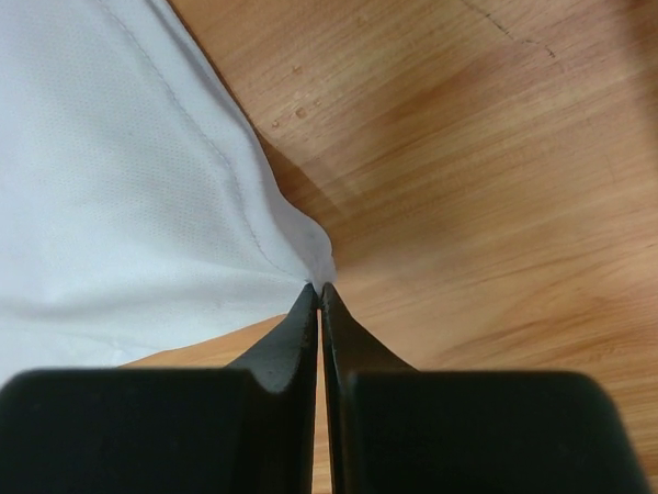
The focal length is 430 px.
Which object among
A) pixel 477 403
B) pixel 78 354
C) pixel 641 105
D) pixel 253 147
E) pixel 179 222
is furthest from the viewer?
pixel 78 354

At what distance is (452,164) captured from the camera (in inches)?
4.87

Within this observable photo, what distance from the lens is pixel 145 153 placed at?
0.140 meters

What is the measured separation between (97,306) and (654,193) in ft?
0.688

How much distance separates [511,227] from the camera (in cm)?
13.2

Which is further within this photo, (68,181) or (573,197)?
(68,181)

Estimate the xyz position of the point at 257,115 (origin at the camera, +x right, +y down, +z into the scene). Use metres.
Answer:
(-0.022, -0.040, 0.127)

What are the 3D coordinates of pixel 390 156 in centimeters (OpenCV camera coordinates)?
(1.8, -2.7, 12.6)

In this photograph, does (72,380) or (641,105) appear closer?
(72,380)

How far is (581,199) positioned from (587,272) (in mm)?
28

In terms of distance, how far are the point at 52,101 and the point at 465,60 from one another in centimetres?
13.1

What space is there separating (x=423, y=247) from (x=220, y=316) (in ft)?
0.293

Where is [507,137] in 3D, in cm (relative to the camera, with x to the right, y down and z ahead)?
(4.9, -3.0, 11.6)

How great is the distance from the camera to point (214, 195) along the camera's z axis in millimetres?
143

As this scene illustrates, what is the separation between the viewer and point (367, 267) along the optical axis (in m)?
0.153

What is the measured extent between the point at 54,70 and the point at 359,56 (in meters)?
0.098

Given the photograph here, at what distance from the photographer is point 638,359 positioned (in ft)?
0.500

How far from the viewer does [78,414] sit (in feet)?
0.103

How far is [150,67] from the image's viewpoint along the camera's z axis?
0.123 m

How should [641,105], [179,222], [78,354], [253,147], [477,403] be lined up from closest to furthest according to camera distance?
[477,403], [641,105], [253,147], [179,222], [78,354]

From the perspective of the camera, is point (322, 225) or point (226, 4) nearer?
point (226, 4)

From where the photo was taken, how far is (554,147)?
0.377 feet

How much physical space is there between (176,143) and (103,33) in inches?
1.43
